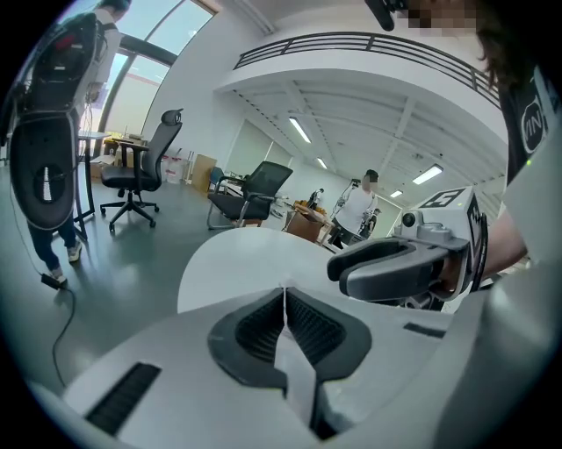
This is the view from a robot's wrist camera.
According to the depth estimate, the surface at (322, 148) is 436 cm from the camera.
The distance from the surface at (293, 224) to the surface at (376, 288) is 98 cm.
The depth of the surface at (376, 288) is 8 cm.
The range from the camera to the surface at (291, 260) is 32 cm.
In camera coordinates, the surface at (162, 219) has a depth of 120 cm.
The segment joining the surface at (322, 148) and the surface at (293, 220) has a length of 446 cm.
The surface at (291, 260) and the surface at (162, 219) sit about 165 cm from each other.
